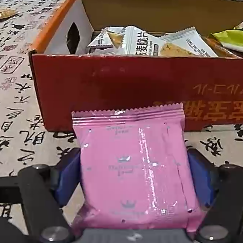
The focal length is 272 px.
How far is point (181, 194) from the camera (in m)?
0.122
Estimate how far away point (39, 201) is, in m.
0.074
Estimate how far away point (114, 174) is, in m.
0.132
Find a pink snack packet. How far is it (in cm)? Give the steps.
Position in the image: (138, 165)
Opposite edges: (80, 168), (189, 167)
Size in the image = √((189 − 80)² + (168 − 167)²) = 109 px
Real size ≈ 5.7 cm
Distance = focal length × real size / size in the image = 272 × 5.7 / 109 = 14.2 cm
